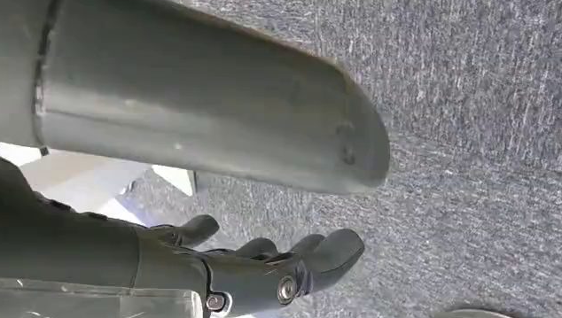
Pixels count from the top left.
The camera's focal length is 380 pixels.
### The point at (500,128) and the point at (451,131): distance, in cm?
6.7 cm

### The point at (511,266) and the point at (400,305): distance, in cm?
25.8 cm

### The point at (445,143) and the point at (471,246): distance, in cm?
18.2 cm

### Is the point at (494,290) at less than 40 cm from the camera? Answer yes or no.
no

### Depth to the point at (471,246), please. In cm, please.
65.3 cm

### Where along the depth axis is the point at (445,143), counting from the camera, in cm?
61.4 cm

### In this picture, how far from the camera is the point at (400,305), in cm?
80.7 cm

